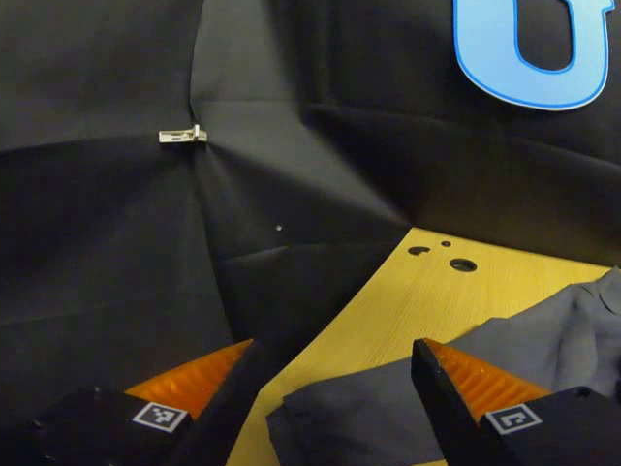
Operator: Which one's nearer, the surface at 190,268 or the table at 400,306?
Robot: The table at 400,306 is closest.
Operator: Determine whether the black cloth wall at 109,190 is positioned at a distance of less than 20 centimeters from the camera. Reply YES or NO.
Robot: NO.
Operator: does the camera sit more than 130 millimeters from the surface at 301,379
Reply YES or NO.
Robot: YES.
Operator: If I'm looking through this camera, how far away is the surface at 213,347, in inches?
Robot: About 25.2 inches from the camera.
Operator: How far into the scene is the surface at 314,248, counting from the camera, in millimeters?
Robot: I'd say 694 millimeters.
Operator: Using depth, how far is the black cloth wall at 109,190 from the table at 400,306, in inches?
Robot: About 19.6 inches, straight-line.
